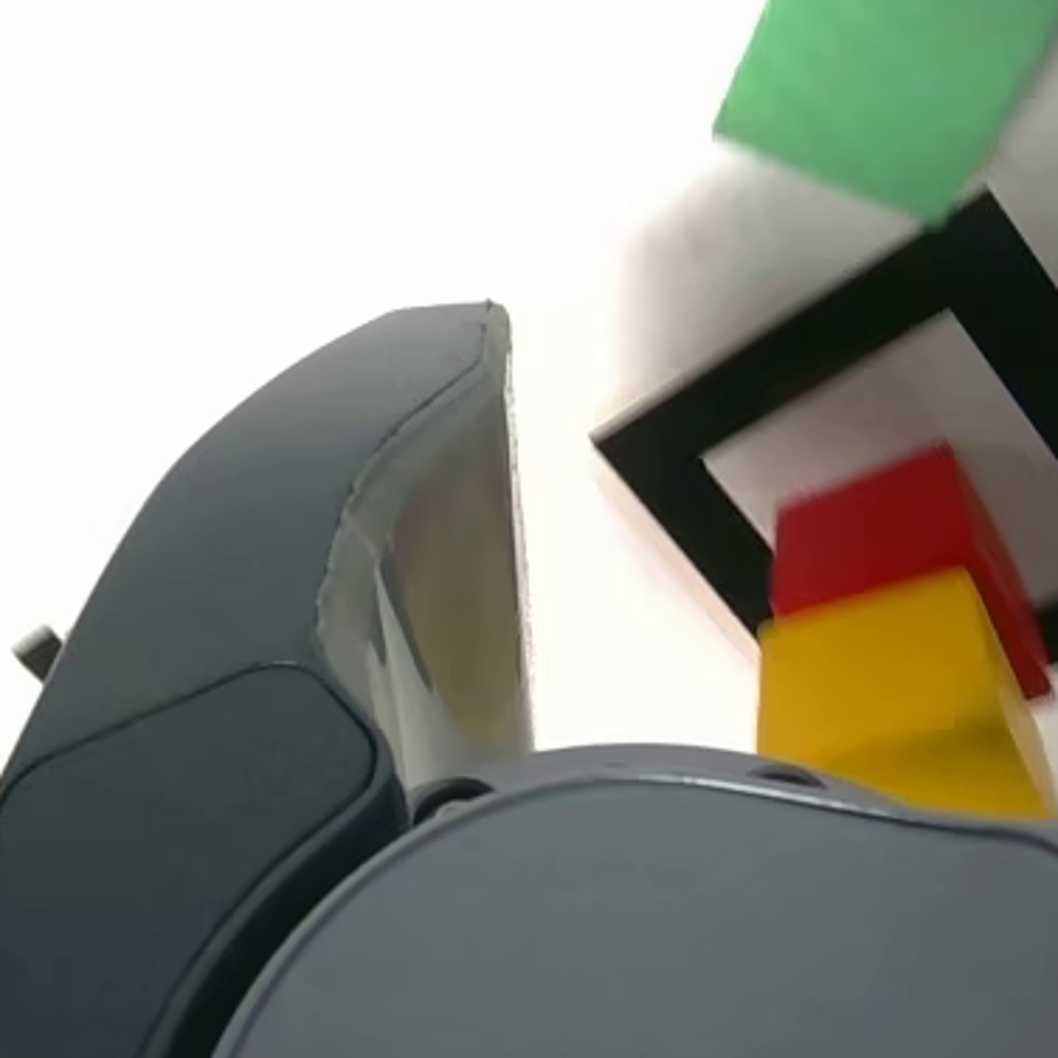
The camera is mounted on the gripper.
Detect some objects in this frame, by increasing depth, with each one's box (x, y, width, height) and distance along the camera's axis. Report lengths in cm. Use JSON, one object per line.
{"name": "yellow block", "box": [757, 568, 301, 248], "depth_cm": 17.9}
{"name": "red block", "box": [771, 445, 281, 253], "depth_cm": 21.5}

